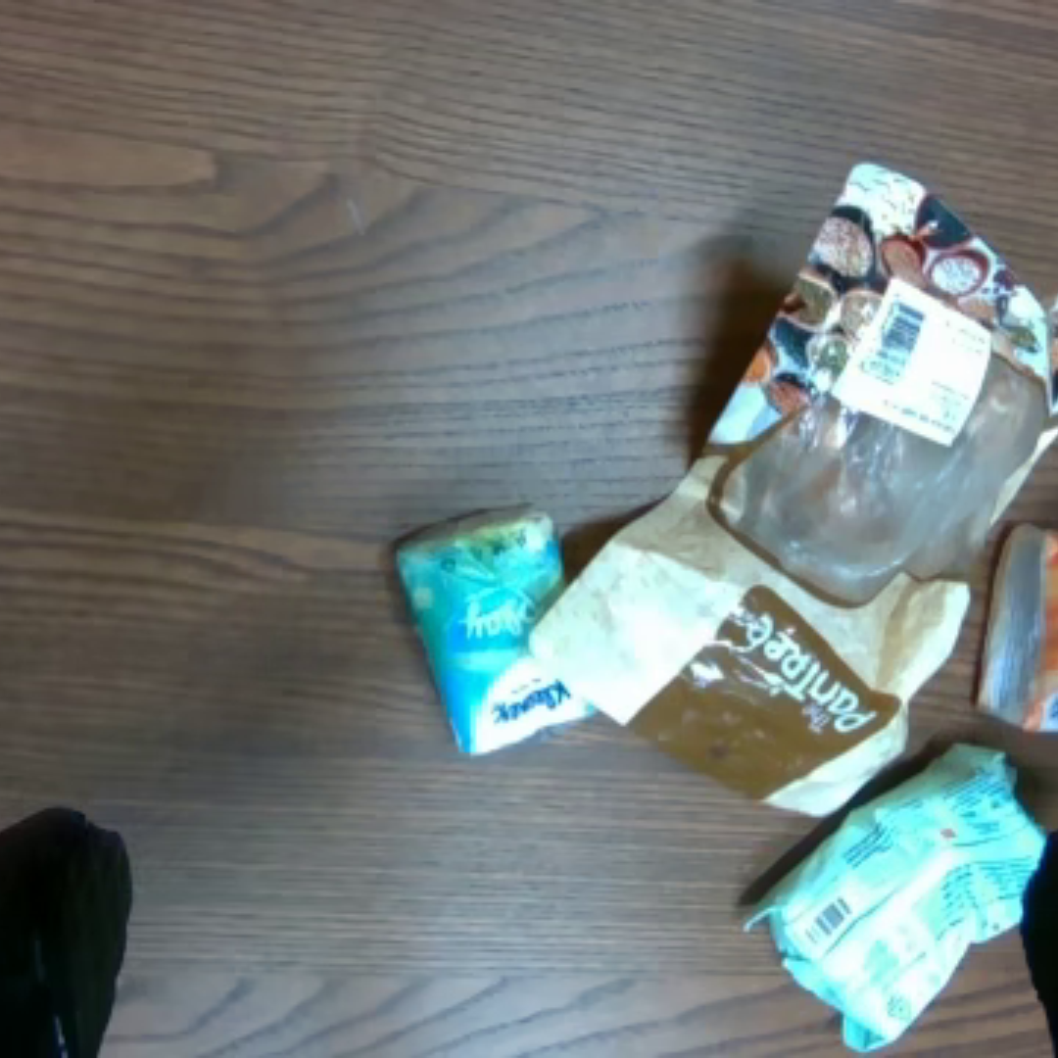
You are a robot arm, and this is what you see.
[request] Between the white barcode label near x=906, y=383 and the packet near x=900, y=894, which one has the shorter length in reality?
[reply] The white barcode label
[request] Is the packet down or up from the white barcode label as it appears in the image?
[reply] Down
